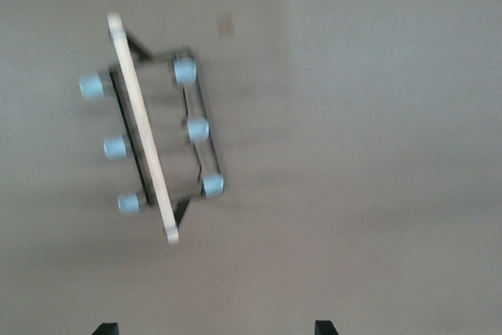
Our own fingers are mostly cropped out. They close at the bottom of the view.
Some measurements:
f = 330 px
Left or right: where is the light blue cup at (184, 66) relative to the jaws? left
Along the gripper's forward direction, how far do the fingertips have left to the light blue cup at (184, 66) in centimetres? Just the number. 23.4
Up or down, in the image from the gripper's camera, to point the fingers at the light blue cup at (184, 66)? up
